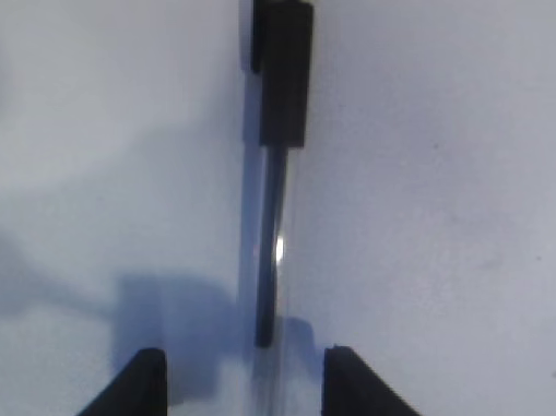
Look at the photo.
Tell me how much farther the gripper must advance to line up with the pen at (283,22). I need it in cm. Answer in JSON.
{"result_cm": 2.4}
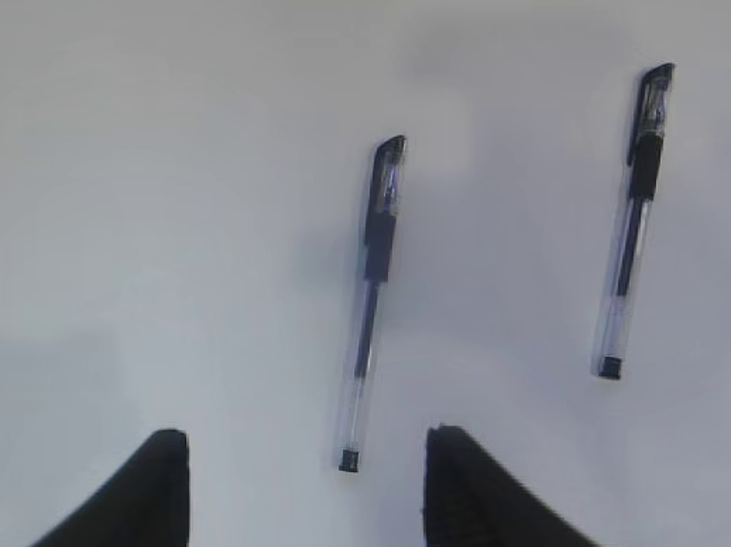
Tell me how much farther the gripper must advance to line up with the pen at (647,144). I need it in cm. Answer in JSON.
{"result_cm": 22.1}
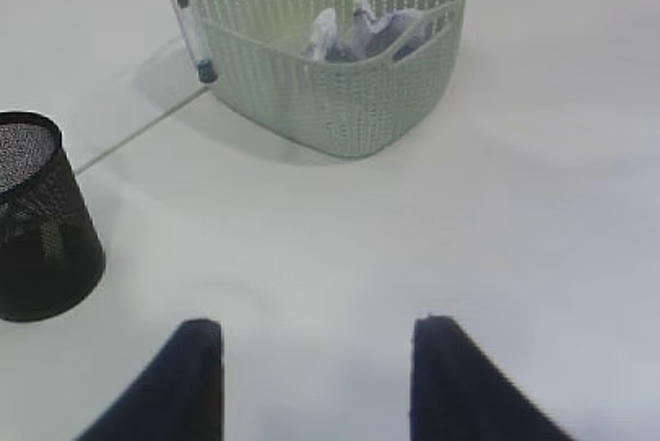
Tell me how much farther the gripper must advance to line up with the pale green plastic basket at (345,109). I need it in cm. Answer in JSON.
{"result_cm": 42.3}
